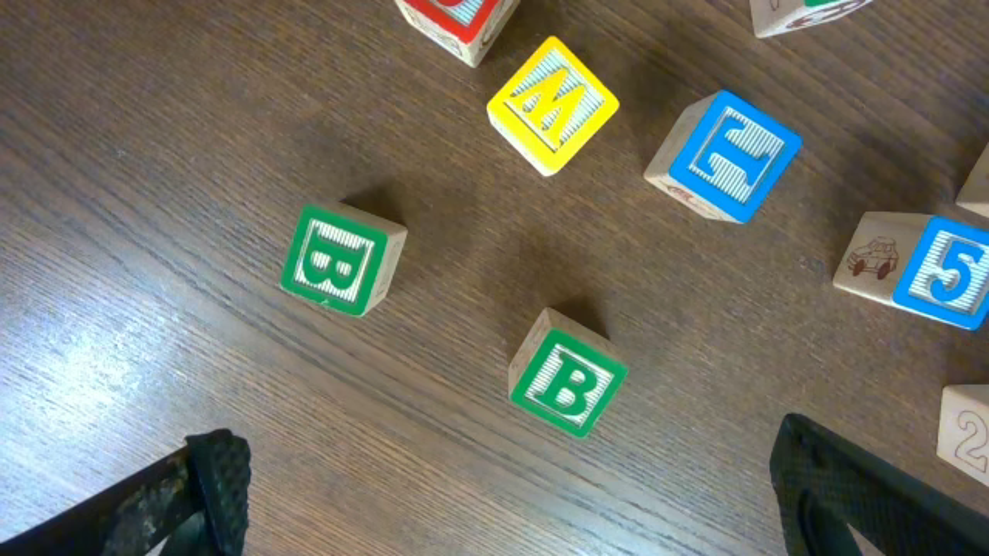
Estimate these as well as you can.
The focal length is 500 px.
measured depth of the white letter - 15.2 cm.
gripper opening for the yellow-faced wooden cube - 3.2 cm.
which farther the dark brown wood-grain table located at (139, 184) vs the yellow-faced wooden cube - The dark brown wood-grain table.
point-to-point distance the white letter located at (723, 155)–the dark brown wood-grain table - 21.2 cm.
